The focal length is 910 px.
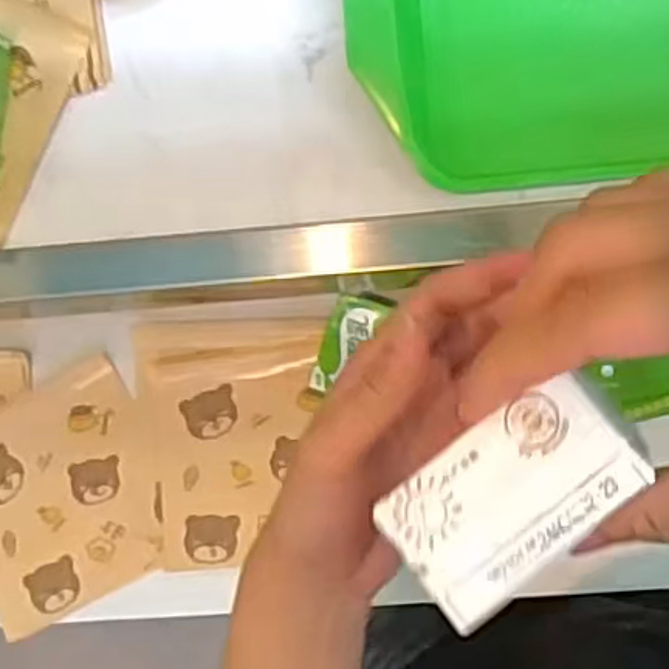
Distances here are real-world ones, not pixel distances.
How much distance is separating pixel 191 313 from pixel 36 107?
0.521 ft

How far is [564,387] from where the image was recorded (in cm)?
22.5

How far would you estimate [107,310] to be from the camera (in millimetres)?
641

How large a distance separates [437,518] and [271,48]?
13.96 inches

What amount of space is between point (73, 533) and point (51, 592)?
1.67 inches

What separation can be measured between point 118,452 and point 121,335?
0.08 meters

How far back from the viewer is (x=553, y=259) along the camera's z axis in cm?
22.2

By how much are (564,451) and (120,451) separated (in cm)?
45.3

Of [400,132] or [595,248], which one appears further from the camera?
[400,132]

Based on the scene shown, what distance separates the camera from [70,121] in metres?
0.53

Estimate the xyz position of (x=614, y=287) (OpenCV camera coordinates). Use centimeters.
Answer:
(6.3, -1.0, 19.8)

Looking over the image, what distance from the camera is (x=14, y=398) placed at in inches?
25.60

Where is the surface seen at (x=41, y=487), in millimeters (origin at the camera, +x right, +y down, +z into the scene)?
(-196, 105, 637)

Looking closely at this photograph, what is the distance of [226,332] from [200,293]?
3.5 cm

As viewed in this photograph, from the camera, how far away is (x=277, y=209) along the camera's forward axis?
504 mm

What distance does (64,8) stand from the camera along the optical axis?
1.756ft

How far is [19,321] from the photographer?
65.0 cm

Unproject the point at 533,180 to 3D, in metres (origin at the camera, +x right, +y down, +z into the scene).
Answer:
(0.111, -0.084, 0.496)

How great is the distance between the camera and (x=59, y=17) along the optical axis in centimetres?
53.5
